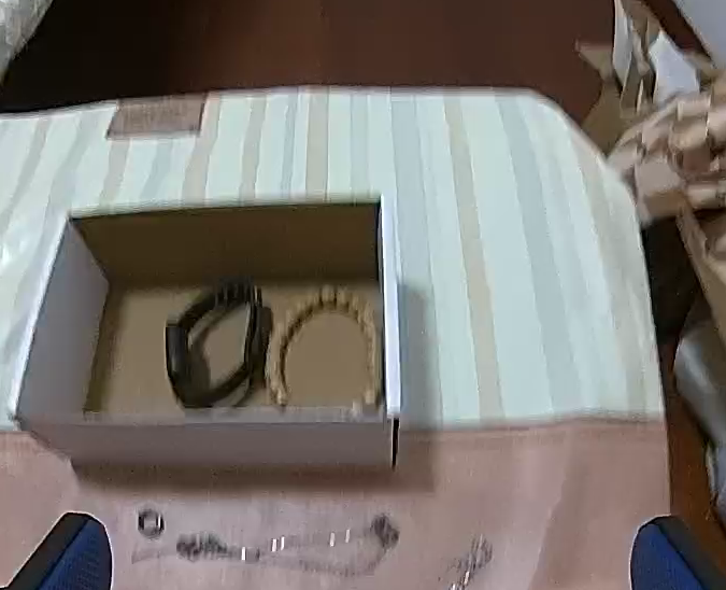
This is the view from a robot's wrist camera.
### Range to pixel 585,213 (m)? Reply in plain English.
The range from the camera to pixel 585,213 is 0.41 m.

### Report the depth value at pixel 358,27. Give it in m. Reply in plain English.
In this image, the depth of pixel 358,27 is roughly 1.28 m.

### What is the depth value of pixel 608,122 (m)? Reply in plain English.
The estimated depth of pixel 608,122 from the camera is 0.83 m.

